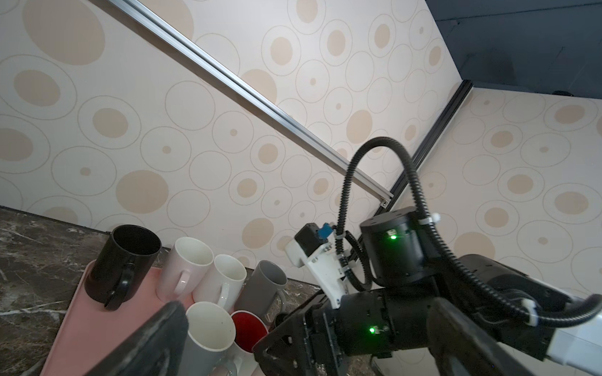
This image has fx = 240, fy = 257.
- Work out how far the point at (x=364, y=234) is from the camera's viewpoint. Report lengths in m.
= 0.254
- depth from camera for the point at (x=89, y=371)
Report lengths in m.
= 0.067
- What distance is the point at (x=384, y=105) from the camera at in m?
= 0.789
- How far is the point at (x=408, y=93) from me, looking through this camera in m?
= 0.813
